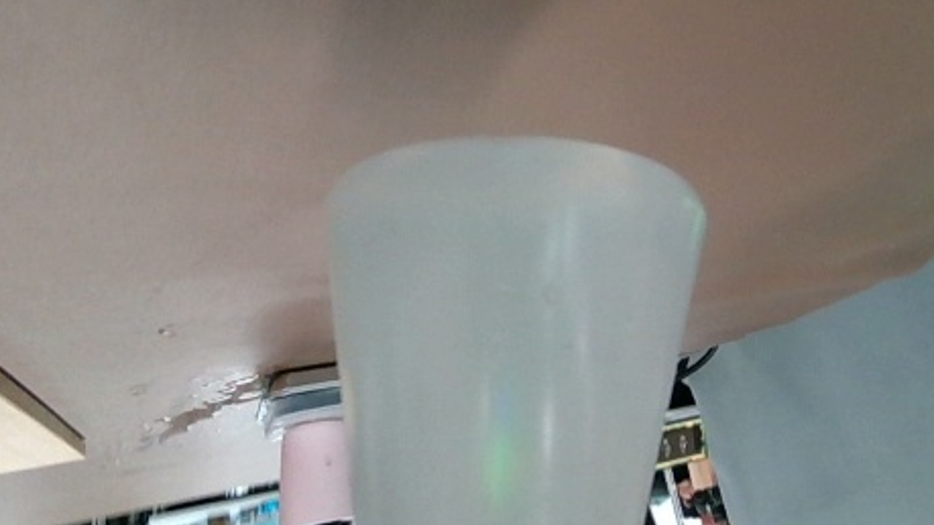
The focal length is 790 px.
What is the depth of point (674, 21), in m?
0.259
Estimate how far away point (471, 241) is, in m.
0.135
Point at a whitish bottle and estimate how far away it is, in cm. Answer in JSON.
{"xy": [515, 397], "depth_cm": 13.4}
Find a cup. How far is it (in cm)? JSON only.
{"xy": [316, 475], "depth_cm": 64.6}
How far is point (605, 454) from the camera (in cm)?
13.9
